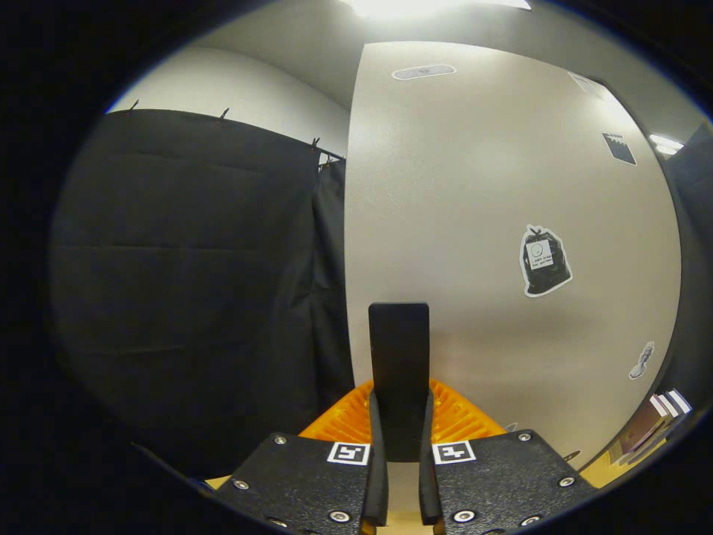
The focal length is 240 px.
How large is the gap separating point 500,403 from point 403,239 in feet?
0.610

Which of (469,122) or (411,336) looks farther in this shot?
(469,122)

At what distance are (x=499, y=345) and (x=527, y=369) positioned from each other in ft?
0.123

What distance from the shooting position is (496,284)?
0.154 metres

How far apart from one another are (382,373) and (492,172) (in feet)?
0.617

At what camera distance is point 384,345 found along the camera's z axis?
124mm

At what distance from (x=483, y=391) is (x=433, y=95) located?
33.9cm

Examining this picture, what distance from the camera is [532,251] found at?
143mm

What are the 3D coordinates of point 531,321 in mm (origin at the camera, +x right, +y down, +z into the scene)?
(130, 47, 139)

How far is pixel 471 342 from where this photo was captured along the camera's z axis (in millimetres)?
161

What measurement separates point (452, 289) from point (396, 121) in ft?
0.655

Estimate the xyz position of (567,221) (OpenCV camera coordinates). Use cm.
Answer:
(16.4, -4.4, 13.0)

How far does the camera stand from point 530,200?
0.143m

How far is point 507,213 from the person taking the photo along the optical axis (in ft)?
0.499

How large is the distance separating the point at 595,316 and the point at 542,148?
17.4 centimetres

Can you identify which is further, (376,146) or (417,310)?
(376,146)

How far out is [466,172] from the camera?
167 mm

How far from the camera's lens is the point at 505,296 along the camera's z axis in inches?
5.92

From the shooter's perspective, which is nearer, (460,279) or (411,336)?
(411,336)

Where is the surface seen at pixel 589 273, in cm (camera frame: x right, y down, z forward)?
(18.3, 0.4, 12.2)

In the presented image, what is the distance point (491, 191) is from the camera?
158mm
